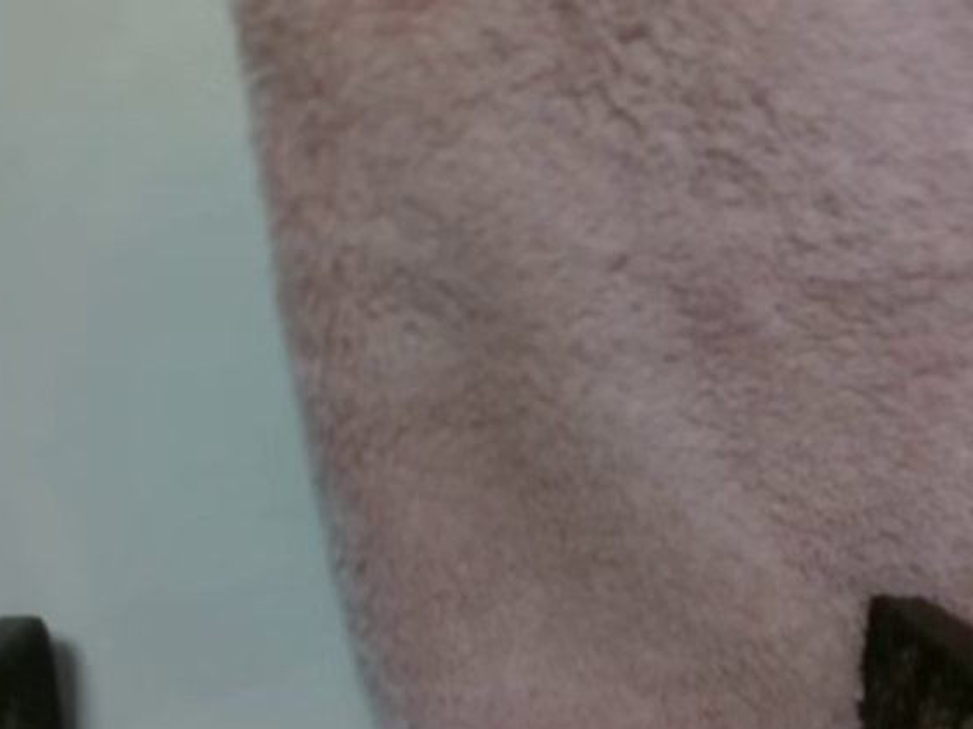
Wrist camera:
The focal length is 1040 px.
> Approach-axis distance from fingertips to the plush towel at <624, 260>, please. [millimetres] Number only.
7
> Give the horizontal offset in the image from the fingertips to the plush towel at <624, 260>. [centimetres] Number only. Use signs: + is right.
1.7
